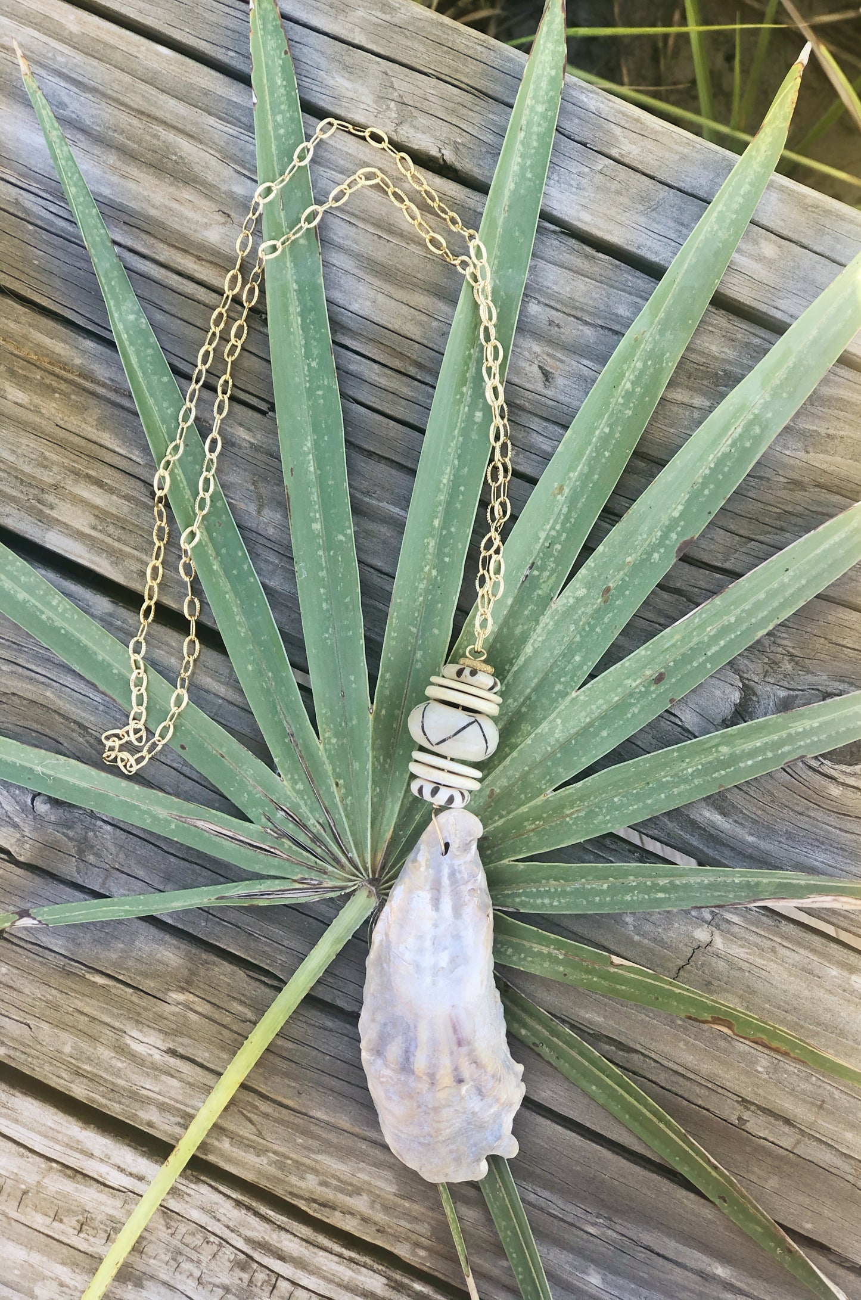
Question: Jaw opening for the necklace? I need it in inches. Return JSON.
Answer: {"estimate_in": 4.0}

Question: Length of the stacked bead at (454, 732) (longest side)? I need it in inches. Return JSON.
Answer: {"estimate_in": 1.5}

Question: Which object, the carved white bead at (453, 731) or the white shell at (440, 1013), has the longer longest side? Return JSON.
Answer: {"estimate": "white shell"}

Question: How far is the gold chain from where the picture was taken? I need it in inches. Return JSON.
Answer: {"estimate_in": 10.4}

